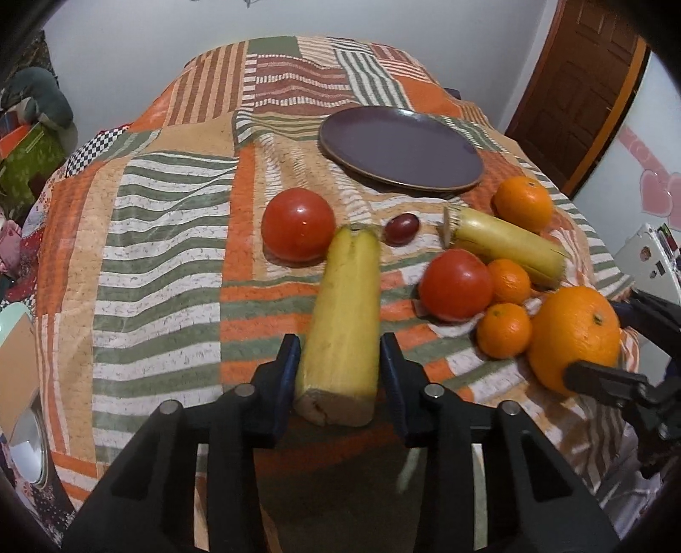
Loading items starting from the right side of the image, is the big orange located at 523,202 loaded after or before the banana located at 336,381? before
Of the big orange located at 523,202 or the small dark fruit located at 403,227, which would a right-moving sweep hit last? the big orange
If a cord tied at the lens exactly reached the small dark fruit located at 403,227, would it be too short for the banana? no
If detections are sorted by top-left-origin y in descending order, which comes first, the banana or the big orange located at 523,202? the banana
